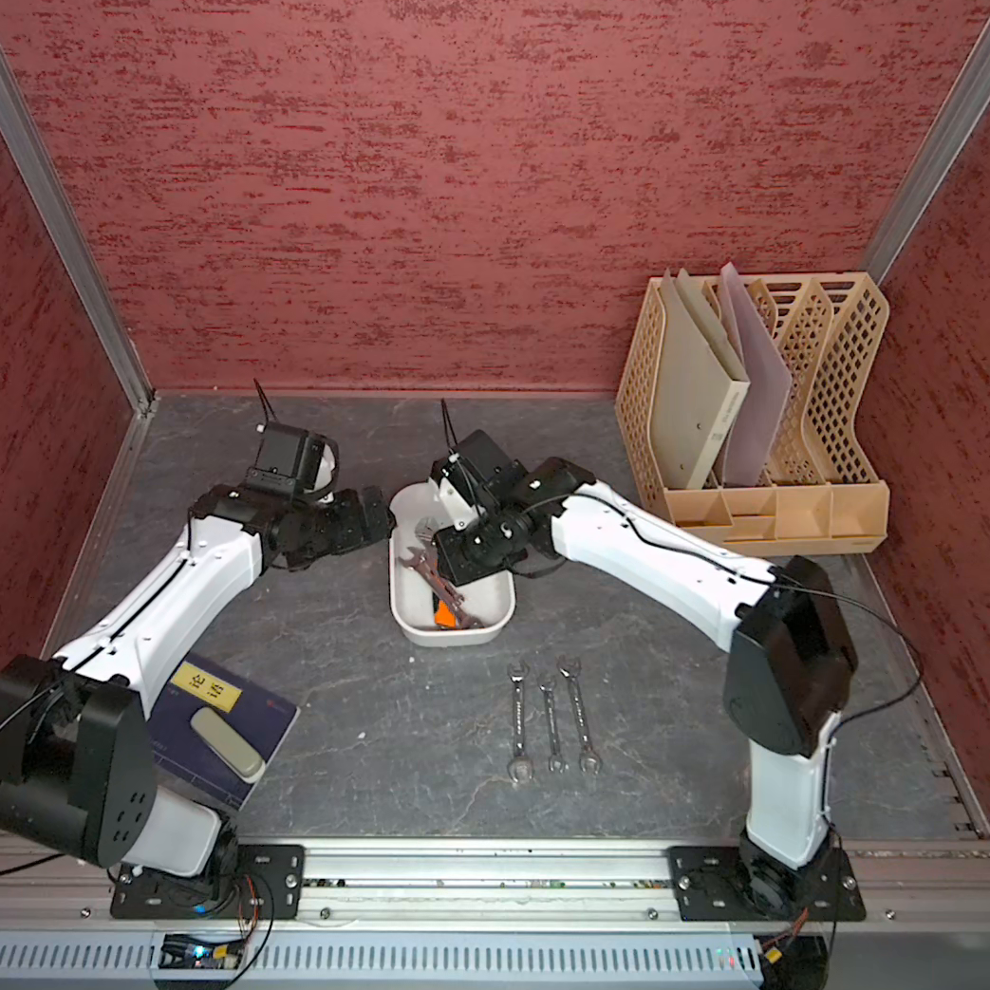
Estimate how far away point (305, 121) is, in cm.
88.7
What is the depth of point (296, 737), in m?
0.857
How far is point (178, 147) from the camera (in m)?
0.920
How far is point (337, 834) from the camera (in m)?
0.790
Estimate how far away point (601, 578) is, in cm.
100.3
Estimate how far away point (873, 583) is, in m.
1.058
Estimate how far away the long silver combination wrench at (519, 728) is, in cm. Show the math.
Actual span: about 14.1 cm
Edge pixels: (519, 669), (519, 786)
Span in pixels = 786 - 669 = 117 px
Focal length: about 690 px
Distance from the camera = focal length * actual span / span in pixels = 690 * 14.1 / 117 = 83.2 cm
